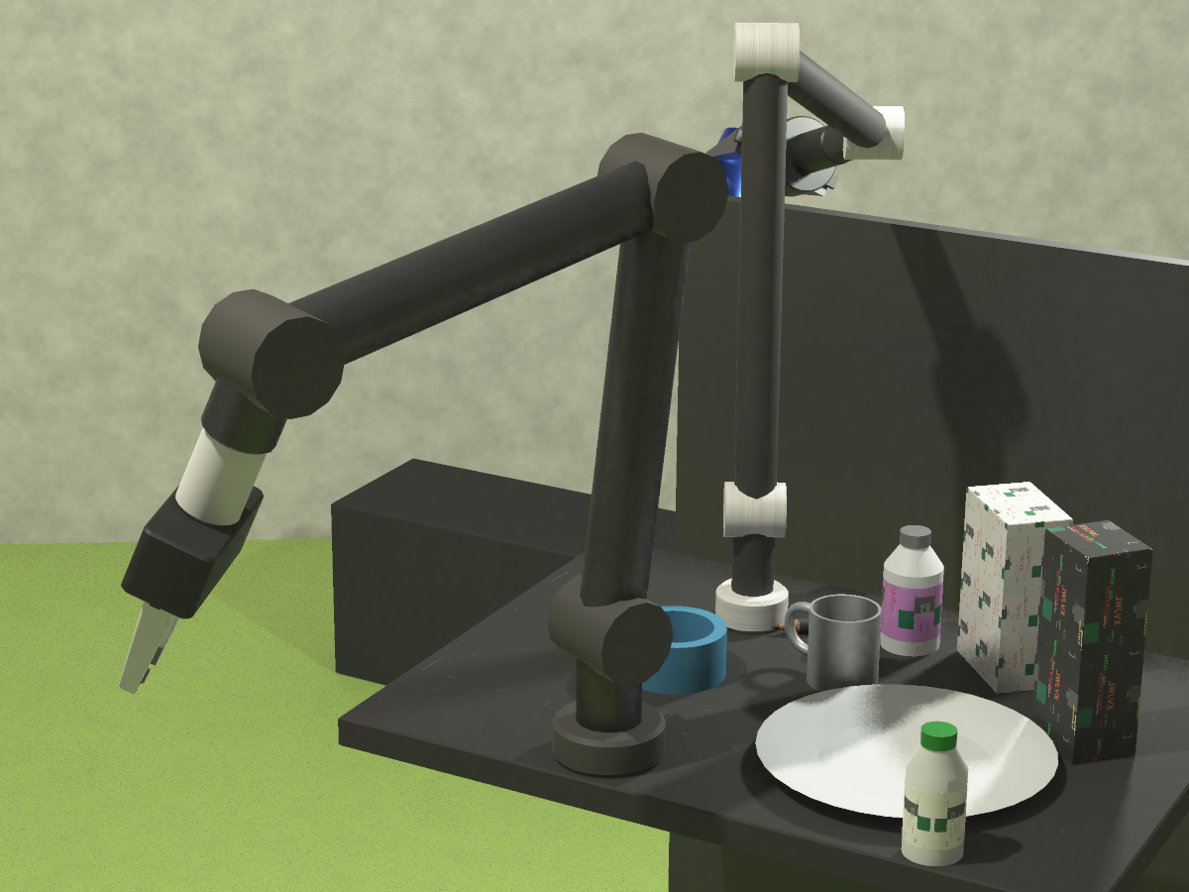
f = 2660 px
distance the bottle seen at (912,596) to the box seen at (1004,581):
0.12 m
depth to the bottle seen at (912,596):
2.58 m
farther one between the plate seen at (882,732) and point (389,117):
point (389,117)
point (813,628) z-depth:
2.51 m
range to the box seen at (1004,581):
2.48 m
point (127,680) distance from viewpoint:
2.05 m
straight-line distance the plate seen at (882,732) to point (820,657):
0.11 m
